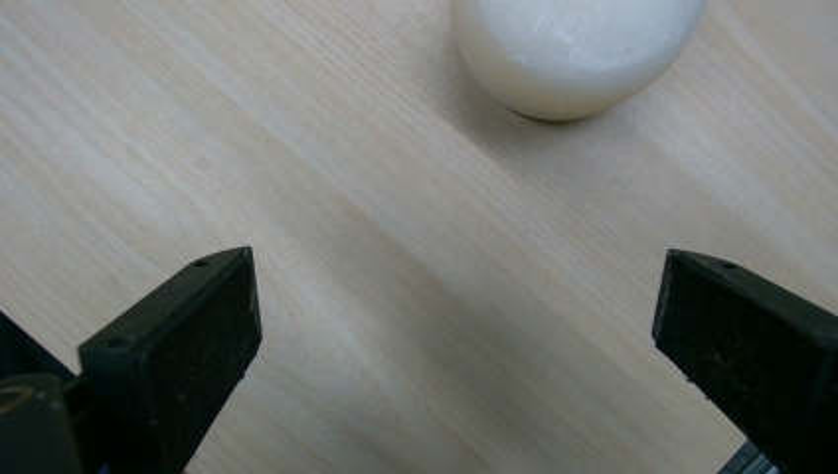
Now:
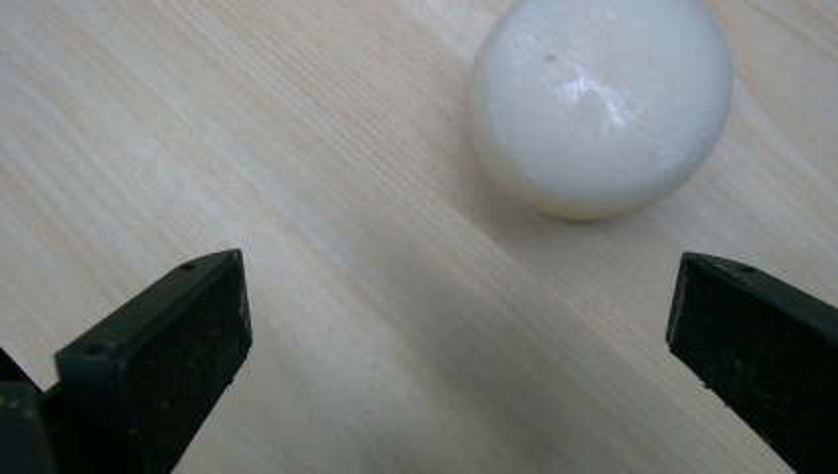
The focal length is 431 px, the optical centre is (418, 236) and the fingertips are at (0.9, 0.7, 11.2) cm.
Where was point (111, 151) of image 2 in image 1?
[70, 61]
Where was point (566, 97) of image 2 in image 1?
out of view
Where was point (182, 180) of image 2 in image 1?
[153, 92]
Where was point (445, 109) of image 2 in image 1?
[427, 15]
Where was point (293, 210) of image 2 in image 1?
[274, 121]
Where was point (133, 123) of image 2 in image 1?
[93, 30]
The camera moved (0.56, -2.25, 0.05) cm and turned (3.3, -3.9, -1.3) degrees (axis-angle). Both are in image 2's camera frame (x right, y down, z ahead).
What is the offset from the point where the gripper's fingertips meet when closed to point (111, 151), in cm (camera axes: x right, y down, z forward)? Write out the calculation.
Same point in image 1: (70, 61)
Lens distortion: small
Corrected for the turn = (70, 61) rotated by (-3.3, 3.9, 1.3) degrees = (126, 90)
Parallax in y = 90 - 151 = -61 px
Pixels from centre = 90 - 236 = -146 px
Depth = (focal length * move down - pixels from centre * move ahead) / parallax = (431 * (-2.25) - (-146) * 0.05) / (-61) = (-969.75 - (-7.3)) / (-61) = -962.45 / (-61) = 15.8 cm
Right of the camera ≈ -11.4 cm
Down from the camera ≈ -3.2 cm
Offset = (right, down, depth) - fingertips = (-11.4, -3.2, 15.8) - (0.9, 0.7, 11.2) = (-12.3, -3.9, 4.6) cm
If I closed now, would that point be between the fingertips? no
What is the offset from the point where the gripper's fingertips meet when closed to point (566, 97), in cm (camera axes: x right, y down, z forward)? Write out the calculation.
Same point in image 1: out of view, so can't triangulate
Estimated depth ≈ 10.4 cm
Right of the camera = (x - centre x) * depth / focal length = (566 - 418) * 10.4 / 431 = 3.6 cm
Down from the camera = (y - centre y) * depth / focal length = (97 - 236) * 10.4 / 431 = -3.4 cm
Offset = (right, down, depth) - fingertips = (3.6, -3.4, 10.4) - (0.9, 0.7, 11.2) = (2.7, -4.1, -0.8) cm
If I closed now, would that point be between the fingertips? no
